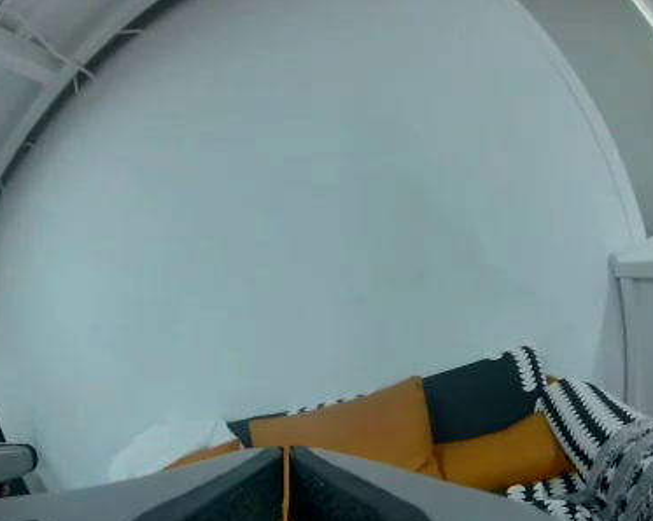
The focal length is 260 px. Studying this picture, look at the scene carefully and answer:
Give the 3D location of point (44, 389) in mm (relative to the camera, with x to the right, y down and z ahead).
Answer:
(-1890, 766, 1030)

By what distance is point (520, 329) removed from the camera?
2.398 ft

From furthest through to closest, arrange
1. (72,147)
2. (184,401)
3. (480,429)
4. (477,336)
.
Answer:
(72,147)
(184,401)
(477,336)
(480,429)

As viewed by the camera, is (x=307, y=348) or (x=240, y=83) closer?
(x=307, y=348)

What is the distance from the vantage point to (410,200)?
2.688 ft

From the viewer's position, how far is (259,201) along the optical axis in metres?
0.889

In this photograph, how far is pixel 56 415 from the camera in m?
0.997

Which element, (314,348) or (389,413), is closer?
(389,413)

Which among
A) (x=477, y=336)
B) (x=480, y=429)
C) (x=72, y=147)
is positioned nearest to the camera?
(x=480, y=429)

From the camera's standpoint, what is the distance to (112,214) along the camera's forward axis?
0.998 meters

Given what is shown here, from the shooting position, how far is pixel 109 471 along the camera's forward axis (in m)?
0.603

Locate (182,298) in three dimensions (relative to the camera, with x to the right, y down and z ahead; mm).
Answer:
(-541, 127, 901)

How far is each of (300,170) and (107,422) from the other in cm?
153.0

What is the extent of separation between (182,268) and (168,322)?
0.227 meters

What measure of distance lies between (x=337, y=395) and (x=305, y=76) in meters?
1.126

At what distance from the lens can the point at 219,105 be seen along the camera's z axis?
3.129 feet

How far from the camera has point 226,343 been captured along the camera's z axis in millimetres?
858

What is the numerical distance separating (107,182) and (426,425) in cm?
159.5

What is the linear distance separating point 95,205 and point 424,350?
5.097ft

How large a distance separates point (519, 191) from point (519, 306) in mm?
356

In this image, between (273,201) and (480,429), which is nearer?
(480,429)

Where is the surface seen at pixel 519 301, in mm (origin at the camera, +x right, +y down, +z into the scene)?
(599, 100, 742)

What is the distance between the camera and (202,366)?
0.864 m
